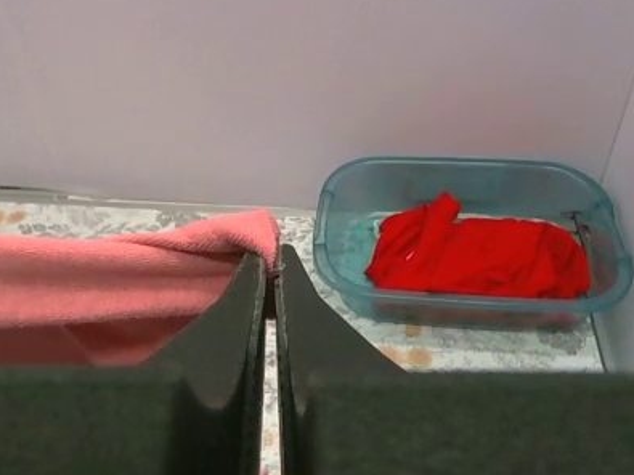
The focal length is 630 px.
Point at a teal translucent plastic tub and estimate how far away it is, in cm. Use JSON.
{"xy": [371, 188], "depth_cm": 89.6}
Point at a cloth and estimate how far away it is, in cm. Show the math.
Pixel: (429, 249)
Edges: (379, 239), (583, 252)
Apparent size = √((583 − 379)² + (252 − 239)²) = 204 px
Real size ≈ 25.4 cm
Depth = focal length × real size ÷ apparent size = 630 × 25.4 ÷ 204 = 78.4 cm
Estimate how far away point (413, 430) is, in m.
0.032
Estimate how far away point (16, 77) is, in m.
0.908
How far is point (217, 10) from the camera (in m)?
0.793
